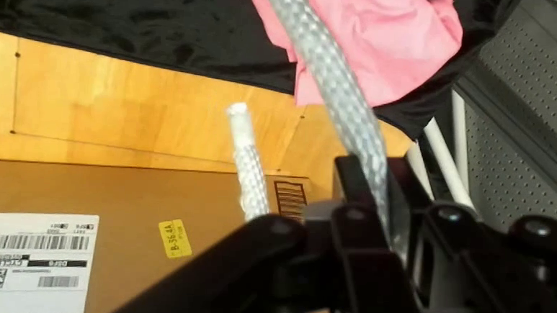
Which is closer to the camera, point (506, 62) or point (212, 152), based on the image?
point (212, 152)

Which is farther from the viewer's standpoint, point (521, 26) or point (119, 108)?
point (521, 26)

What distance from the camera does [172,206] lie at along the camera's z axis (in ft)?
1.94

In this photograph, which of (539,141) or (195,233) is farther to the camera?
(539,141)

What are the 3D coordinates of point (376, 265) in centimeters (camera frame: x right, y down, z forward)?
(1.8, 2.0, 10.1)

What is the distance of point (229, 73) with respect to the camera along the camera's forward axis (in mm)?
548

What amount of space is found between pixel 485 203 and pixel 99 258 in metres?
0.97

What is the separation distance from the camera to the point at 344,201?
0.468 ft

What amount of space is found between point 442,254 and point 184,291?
5.6 centimetres

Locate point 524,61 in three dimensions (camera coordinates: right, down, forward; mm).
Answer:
(619, -240, 1317)

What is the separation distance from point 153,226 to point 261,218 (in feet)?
1.52

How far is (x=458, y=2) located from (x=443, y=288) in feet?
1.51

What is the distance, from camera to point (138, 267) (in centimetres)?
52.4

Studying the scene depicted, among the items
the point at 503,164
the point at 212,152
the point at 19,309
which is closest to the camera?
the point at 19,309

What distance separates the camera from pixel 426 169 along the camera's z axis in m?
1.25

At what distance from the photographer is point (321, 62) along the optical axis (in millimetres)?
159

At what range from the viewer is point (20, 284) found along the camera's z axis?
1.599 ft

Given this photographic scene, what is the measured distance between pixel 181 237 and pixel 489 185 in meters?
0.90

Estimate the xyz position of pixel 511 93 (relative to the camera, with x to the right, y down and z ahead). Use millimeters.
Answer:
(582, -157, 1314)

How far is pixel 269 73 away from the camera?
21.81 inches

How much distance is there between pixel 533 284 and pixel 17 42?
52.2 centimetres

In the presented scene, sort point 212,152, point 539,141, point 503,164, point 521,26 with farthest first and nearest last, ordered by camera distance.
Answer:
point 521,26 → point 503,164 → point 539,141 → point 212,152

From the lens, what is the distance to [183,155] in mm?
629
